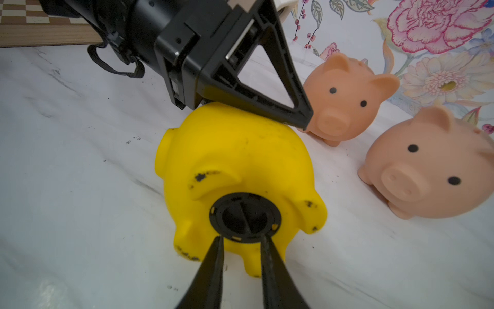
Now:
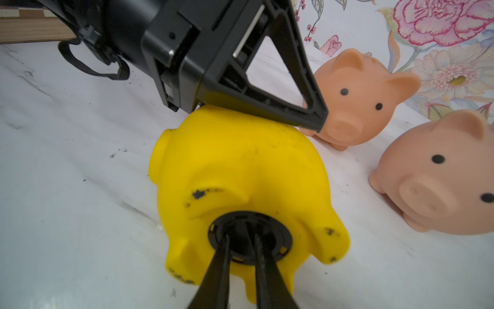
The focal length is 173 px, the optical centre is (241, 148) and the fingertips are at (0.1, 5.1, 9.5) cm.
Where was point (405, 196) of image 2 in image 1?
[387, 183]
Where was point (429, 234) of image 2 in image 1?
[411, 220]
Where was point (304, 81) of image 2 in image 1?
[291, 84]
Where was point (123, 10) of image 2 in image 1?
[143, 20]
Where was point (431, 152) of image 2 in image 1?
[407, 143]
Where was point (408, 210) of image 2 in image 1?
[391, 197]
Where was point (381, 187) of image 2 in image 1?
[368, 178]
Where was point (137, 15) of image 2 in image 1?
[153, 24]
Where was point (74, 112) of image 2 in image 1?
[95, 105]
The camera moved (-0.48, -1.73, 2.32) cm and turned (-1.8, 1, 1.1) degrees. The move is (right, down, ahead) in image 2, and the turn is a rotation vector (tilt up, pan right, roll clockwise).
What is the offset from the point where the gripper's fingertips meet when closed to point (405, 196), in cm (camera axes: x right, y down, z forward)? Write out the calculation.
In image 1: (387, 183)
Lens distortion: small
Corrected for the turn = (387, 183) rotated by (1.8, -1, -1.1) degrees = (382, 174)
Shift in x = 382 − 405 = -23 px
Pixels from centre = 382 − 241 = 141 px
Depth = (focal length × move right − pixels from centre × move ahead) / shift = (173 × (-0.48) − 141 × 2.32) / (-23) = (-83.04 − 327.12) / (-23) = -410.16 / (-23) = 17.8 cm
Right of the camera ≈ 17.0 cm
Down from the camera ≈ 4.6 cm
From the fingertips = (right, down, depth) − fingertips = (17.0, 4.6, 17.8) − (0.1, 5.1, 9.5) = (16.9, -0.5, 8.3) cm
Would closing now pinch that exact spot? no
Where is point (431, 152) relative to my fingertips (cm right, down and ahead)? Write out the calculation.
In image 1: (407, 143)
Lens distortion: small
Corrected for the turn = (407, 143) rotated by (1.8, -1, -1.1) degrees = (401, 135)
Shift in x = 401 − 431 = -30 px
Pixels from centre = 401 − 241 = 160 px
Depth = (focal length × move right − pixels from centre × move ahead) / shift = (173 × (-0.48) − 160 × 2.32) / (-30) = (-83.04 − 371.2) / (-30) = -454.24 / (-30) = 15.1 cm
Right of the camera = (x − centre x) × depth / focal length = (431 − 241) × 15.1 / 173 = 16.6 cm
Down from the camera = (y − centre y) × depth / focal length = (152 − 148) × 15.1 / 173 = 0.3 cm
From the fingertips = (right, down, depth) − fingertips = (16.6, 0.3, 15.1) − (0.1, 5.1, 9.5) = (16.5, -4.8, 5.6) cm
Would closing now pinch that exact spot? no
